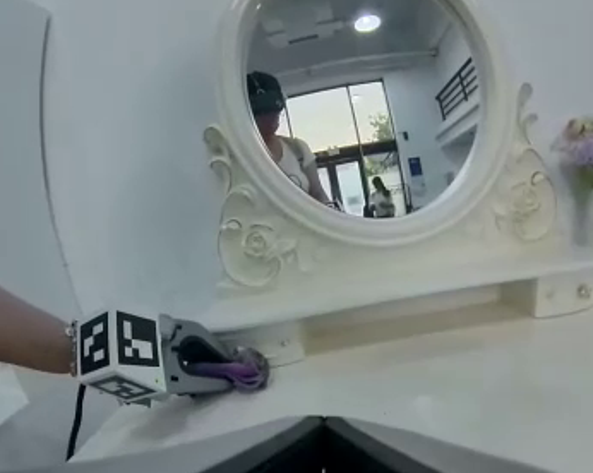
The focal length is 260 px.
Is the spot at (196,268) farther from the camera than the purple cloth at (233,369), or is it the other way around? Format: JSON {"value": "spot at (196,268)"}
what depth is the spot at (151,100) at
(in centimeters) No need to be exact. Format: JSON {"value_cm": 52}
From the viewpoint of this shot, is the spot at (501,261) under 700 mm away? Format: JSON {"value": true}
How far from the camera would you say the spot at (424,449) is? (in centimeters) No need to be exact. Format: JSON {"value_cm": 6}
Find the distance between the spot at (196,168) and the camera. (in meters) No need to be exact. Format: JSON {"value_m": 0.51}
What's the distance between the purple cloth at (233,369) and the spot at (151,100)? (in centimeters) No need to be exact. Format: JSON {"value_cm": 57}
